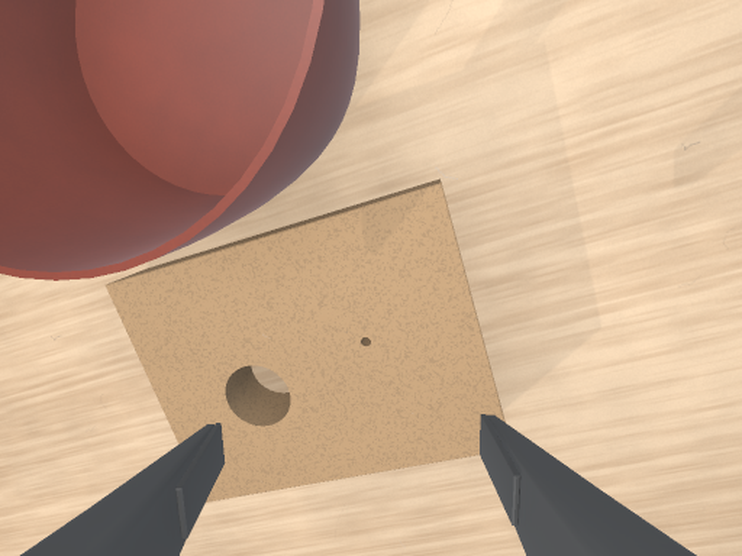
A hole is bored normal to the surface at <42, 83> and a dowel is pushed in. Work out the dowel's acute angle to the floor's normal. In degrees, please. Approx. 81 degrees.
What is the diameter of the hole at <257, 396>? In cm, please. Approx. 3.0 cm.
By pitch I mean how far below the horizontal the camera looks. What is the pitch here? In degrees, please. Approx. 73 degrees.
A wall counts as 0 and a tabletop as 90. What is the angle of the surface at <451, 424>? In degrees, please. Approx. 90 degrees.
